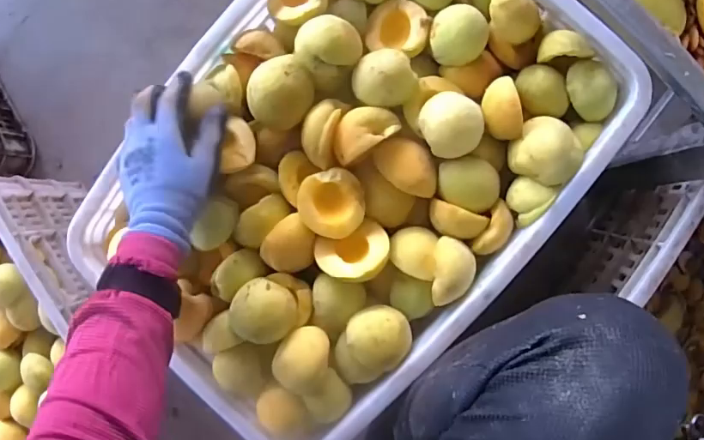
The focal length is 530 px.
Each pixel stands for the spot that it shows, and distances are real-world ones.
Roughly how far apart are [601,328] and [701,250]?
54.1 centimetres

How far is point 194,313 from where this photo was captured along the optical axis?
0.486m

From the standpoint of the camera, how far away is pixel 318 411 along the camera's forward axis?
47.6 centimetres

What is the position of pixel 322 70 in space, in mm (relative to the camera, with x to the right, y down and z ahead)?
(-26, -138, 471)

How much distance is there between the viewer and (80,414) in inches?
11.35

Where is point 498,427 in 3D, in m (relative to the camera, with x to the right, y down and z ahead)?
(0.090, 0.124, 0.294)

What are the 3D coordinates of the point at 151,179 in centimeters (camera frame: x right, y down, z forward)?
(-16.5, -3.6, 41.5)

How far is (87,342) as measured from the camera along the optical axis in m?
0.330

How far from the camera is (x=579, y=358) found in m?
0.277

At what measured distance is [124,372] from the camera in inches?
12.82

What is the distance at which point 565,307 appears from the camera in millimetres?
313

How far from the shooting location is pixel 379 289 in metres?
0.499

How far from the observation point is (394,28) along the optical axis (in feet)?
1.577

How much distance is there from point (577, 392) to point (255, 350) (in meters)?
0.310
